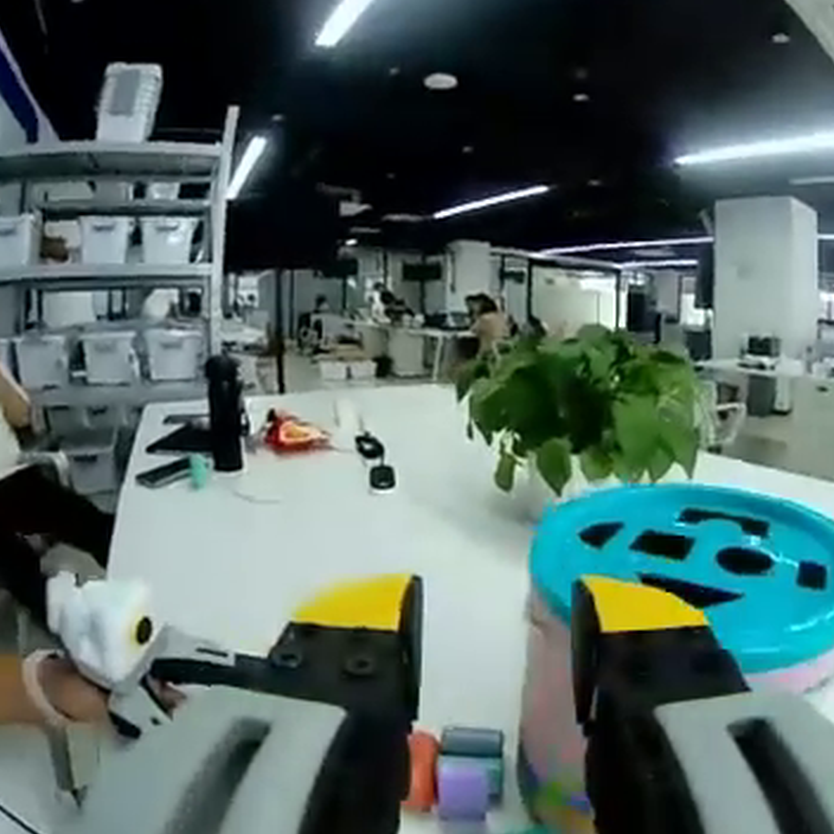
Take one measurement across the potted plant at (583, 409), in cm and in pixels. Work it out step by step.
Physical size ≈ 33.9 cm
Endpoints: (468, 428), (699, 390)
Size in pixels = sqrt((699 - 468)^2 + (428 - 390)^2) = 234 px
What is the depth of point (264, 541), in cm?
62.3
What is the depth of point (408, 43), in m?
2.653
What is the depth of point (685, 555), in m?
0.248
